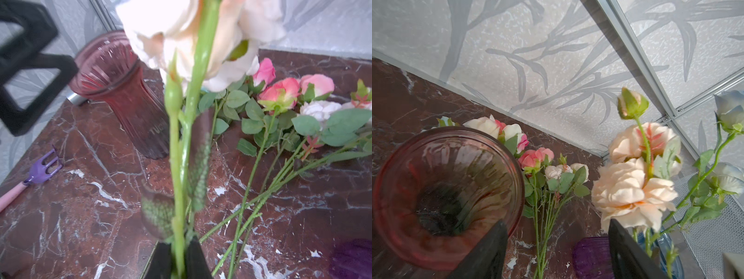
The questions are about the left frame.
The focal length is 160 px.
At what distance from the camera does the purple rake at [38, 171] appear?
15.4in
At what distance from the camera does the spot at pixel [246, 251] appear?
10.4in
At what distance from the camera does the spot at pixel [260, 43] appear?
2.8in
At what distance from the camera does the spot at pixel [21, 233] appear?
13.3in
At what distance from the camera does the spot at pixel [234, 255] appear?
9.6in
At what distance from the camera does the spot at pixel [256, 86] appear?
13.8in
